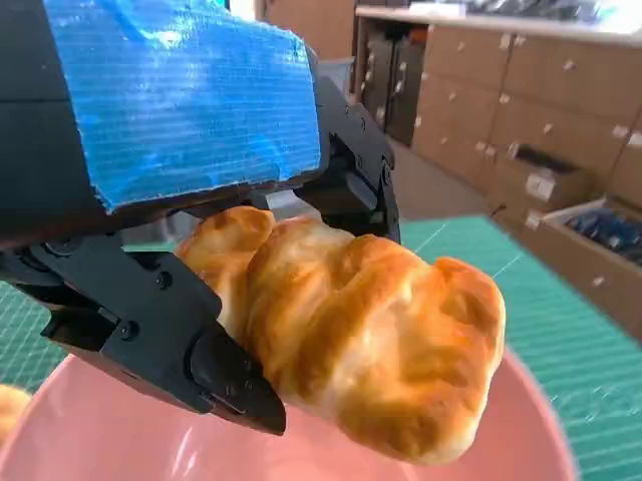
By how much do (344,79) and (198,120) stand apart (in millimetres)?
904

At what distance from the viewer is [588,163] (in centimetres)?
155.8

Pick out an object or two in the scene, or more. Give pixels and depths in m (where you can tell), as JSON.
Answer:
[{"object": "bowl", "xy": [91, 442], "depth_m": 0.159}, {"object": "bread", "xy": [352, 337]}]

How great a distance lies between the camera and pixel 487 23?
1909mm

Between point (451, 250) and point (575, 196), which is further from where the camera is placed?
point (575, 196)

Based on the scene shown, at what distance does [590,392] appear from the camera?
272 mm

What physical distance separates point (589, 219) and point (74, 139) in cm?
170.6

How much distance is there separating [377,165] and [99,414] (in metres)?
0.154

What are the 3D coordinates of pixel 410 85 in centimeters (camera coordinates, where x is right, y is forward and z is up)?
(59.4, 255.8, 102.9)

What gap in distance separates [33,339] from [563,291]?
459mm

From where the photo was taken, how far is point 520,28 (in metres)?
1.749

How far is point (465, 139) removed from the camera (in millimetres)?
2140

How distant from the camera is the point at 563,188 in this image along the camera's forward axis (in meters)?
1.505

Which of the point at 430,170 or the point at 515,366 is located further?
the point at 430,170

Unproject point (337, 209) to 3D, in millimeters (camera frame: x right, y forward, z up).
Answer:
(7, 150, 13)

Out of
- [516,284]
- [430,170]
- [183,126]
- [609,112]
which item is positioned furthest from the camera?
[430,170]

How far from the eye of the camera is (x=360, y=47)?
288.0 centimetres

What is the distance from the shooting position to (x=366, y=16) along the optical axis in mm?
2774
